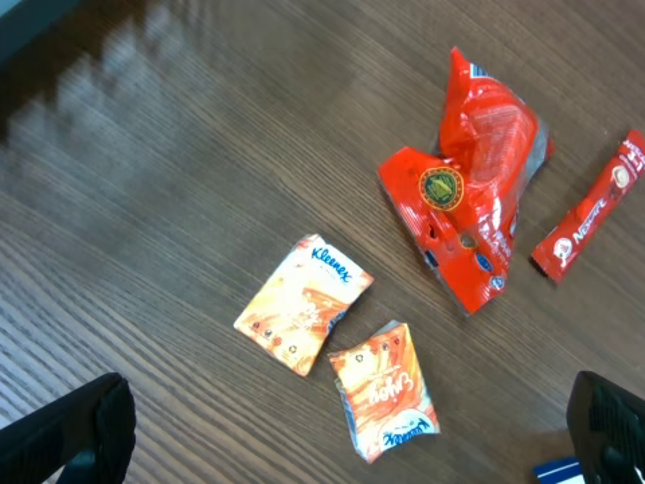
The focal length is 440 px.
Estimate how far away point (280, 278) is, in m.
0.254
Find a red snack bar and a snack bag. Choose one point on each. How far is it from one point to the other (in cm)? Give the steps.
Red snack bar: pixel (558, 250), depth ≈ 32.3 cm
Snack bag: pixel (316, 284), depth ≈ 25.6 cm
Offset across the image ≈ 17.6 cm
Depth offset = 32.3 - 25.6 = 6.7 cm
Distance = √(offset across the image² + depth offset²) = √(17.6² + 6.7²) = 18.8 cm
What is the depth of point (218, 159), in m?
0.281
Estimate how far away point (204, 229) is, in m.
0.274
